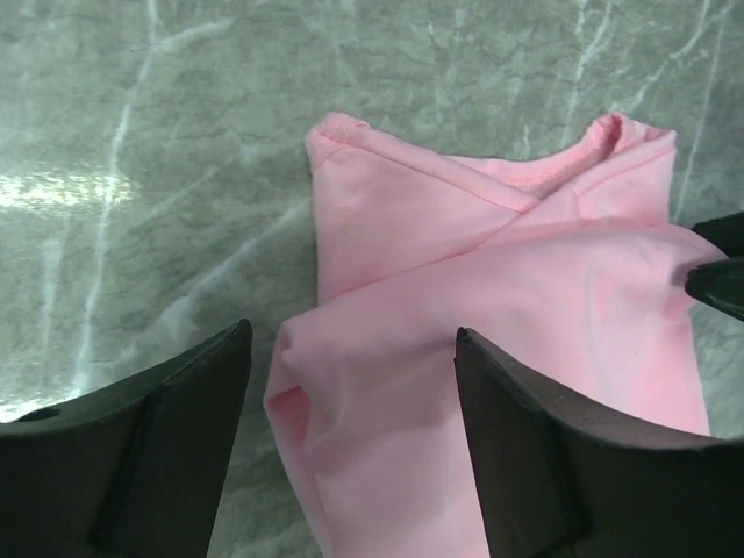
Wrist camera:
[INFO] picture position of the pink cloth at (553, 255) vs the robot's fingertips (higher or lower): higher
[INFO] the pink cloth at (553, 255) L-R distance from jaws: 3.1 inches right
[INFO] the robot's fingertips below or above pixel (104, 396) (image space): above
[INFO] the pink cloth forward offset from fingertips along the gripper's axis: 1.7 inches
